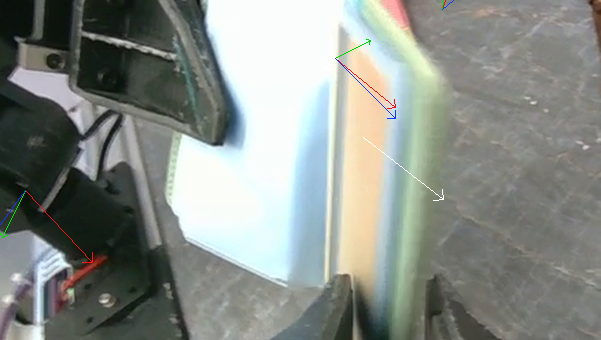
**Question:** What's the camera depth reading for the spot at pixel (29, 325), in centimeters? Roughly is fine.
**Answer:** Looks like 53 centimeters.

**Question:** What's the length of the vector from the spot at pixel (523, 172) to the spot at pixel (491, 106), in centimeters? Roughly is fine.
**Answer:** Approximately 7 centimeters.

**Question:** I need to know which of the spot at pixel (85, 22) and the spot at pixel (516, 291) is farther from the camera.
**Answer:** The spot at pixel (516, 291) is the more distant one.

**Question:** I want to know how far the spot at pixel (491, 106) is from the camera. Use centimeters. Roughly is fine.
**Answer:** Maybe 42 centimeters.

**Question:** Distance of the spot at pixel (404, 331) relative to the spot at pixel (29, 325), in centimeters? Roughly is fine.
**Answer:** It comes to 49 centimeters.

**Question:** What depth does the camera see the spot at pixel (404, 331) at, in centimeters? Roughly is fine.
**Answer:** The depth is 12 centimeters.

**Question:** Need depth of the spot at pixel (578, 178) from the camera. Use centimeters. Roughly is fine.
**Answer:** About 34 centimeters.

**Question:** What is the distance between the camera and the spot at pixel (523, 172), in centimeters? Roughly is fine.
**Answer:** 36 centimeters from the camera.

